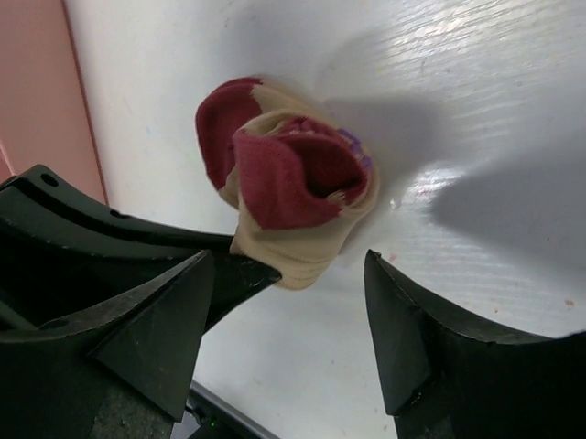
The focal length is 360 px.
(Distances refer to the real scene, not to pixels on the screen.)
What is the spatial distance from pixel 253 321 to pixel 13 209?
220 millimetres

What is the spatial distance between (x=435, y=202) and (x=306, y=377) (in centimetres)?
20.7

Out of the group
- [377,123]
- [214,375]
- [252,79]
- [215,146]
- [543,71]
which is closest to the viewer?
[543,71]

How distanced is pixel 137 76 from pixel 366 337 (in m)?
0.25

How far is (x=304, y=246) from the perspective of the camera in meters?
0.16

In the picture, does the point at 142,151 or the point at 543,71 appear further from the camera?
the point at 142,151

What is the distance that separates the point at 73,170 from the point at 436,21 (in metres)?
0.40

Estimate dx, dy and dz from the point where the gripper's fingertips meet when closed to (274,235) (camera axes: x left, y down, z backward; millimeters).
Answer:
(6, -11, -7)

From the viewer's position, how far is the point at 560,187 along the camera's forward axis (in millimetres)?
117

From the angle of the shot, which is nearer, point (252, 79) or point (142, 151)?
point (252, 79)

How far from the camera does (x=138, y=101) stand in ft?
0.95

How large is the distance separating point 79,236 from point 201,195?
0.14 metres

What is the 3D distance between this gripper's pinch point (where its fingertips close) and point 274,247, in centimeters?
1.4

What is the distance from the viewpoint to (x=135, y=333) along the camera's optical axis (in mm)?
81

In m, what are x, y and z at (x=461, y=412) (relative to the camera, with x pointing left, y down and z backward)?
(-0.028, 0.034, -0.062)

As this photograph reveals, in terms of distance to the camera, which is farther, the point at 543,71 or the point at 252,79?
the point at 252,79

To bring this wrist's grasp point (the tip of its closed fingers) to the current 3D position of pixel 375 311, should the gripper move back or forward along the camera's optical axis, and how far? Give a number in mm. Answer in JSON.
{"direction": "back", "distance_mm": 24}

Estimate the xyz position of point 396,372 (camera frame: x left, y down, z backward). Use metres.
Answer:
(-0.026, 0.042, -0.098)

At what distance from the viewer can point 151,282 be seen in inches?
4.29

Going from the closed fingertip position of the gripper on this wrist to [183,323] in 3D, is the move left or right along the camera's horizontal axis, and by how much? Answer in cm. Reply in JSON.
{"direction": "left", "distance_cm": 3.1}

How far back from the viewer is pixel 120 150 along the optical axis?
362 mm

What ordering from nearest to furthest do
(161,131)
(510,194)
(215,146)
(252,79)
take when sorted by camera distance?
(510,194), (252,79), (215,146), (161,131)

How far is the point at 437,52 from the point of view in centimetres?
12.5

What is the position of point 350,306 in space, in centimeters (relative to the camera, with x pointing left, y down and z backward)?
(-3.0, 5.4, -21.7)

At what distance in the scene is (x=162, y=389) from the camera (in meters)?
0.10

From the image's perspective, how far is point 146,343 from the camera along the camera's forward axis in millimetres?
87

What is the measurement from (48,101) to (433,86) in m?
0.35
